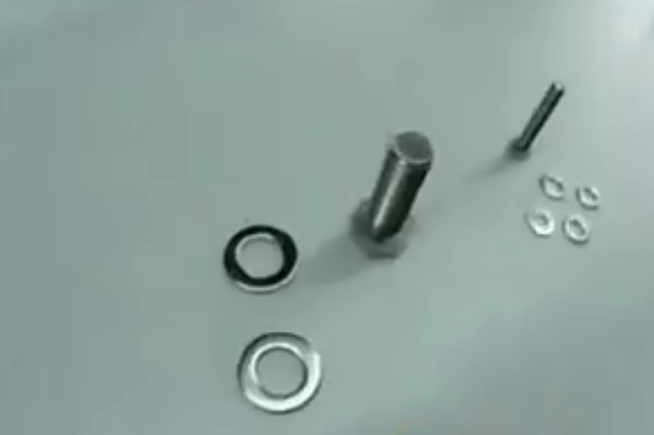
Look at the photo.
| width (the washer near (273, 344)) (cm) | 4 |
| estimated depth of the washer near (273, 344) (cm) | 21 |
